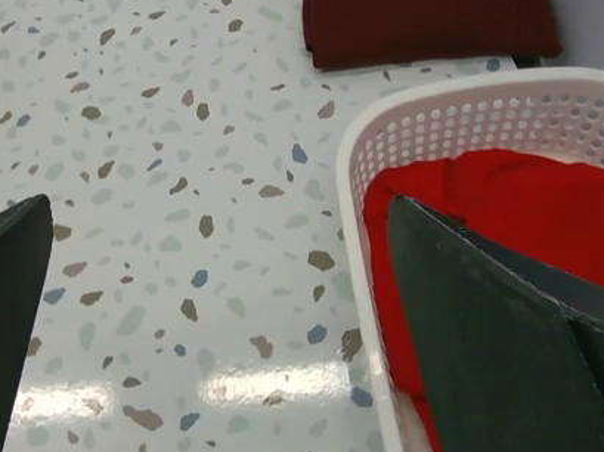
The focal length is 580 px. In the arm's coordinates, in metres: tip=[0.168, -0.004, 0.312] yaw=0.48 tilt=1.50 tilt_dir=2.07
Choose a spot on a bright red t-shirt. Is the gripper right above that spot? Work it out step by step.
Bright red t-shirt: at (522, 216)
Where the gripper would land: (293, 422)
Offset right in the image ≈ 0.165 m
Offset up in the image ≈ 0.113 m
Image right, in the arm's axes = (cos(yaw), sin(yaw)) = (cos(0.48), sin(0.48)) = (0.887, 0.462)
Image up, in the arm's axes = (-sin(yaw), cos(yaw)) = (-0.462, 0.887)
Move = offset right × image right + offset up × image up = 0.165 × (0.887, 0.462) + 0.113 × (-0.462, 0.887) = (0.094, 0.176) m
New position = tip + move = (0.168, -0.004) + (0.094, 0.176) = (0.262, 0.172) m
Distance to move = √(0.094² + 0.176²) = 0.200 m
Lined up (within 0.02 m)? 0.200 ≥ 0.02, so no
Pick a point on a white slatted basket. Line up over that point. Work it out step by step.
White slatted basket: at (477, 99)
Where the gripper would land: (293, 422)
Offset right in the image ≈ 0.153 m
Offset up in the image ≈ 0.199 m
Image right, in the arm's axes = (cos(yaw), sin(yaw)) = (cos(0.48), sin(0.48)) = (0.887, 0.462)
Image up, in the arm's axes = (-sin(yaw), cos(yaw)) = (-0.462, 0.887)
Move = offset right × image right + offset up × image up = 0.153 × (0.887, 0.462) + 0.199 × (-0.462, 0.887) = (0.044, 0.247) m
New position = tip + move = (0.168, -0.004) + (0.044, 0.247) = (0.212, 0.243) m
Distance to move = √(0.044² + 0.247²) = 0.251 m
Lined up to begin with (within 0.02 m)? 0.251 ≥ 0.02, so no
